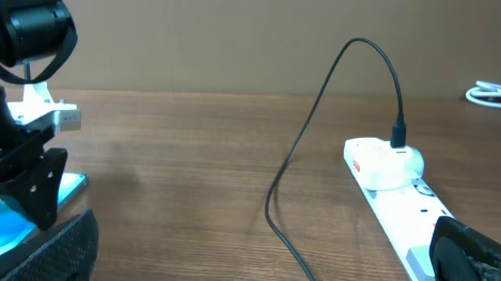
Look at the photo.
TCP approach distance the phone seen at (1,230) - 173 millimeters.
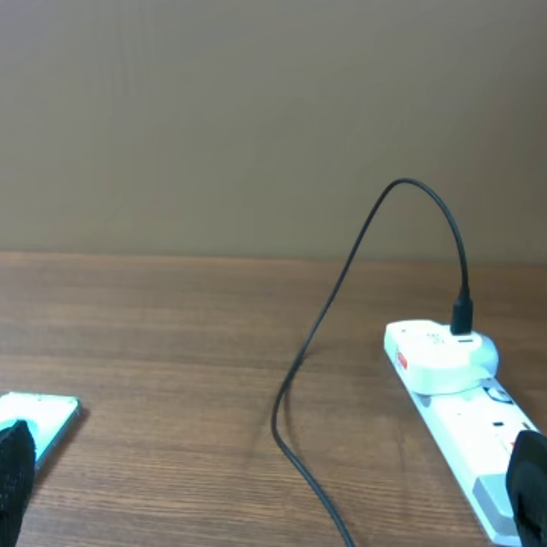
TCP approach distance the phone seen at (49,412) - 216 millimeters.
